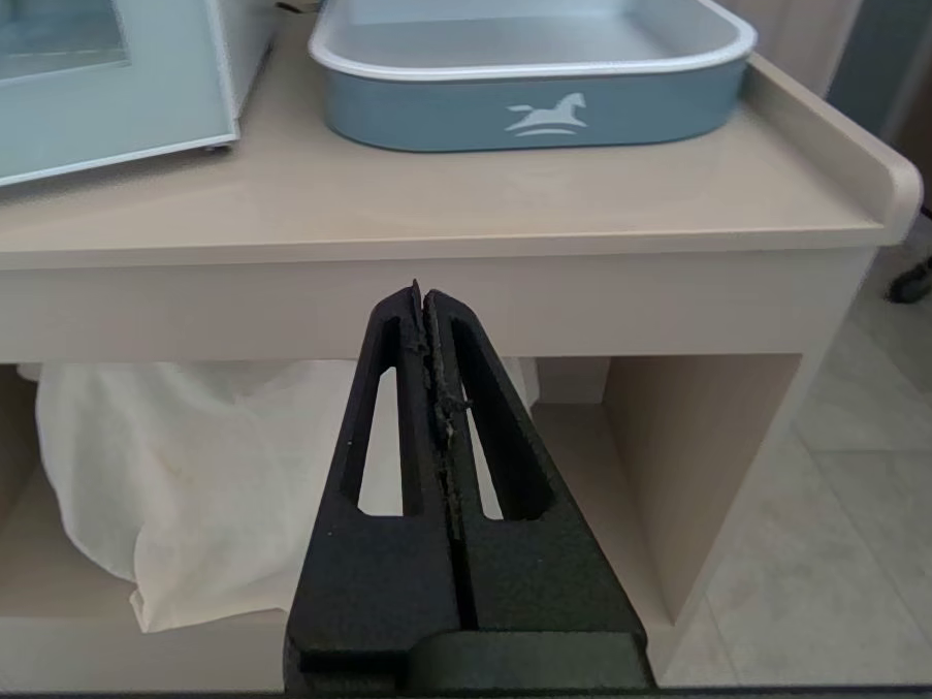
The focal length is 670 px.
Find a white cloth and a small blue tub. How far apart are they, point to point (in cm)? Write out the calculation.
White cloth: pixel (186, 444), depth ≈ 68.1 cm
Small blue tub: pixel (549, 44), depth ≈ 66.3 cm
Gap across the image ≈ 53.9 cm
Depth gap = 68.1 − 66.3 = 1.8 cm
Straight-line distance = √(gap across the image² + depth gap²) = √(53.9² + 1.8²) = 53.9 cm
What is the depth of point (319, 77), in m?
0.635
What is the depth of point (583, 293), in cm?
43.5
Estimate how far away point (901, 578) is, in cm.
115.5
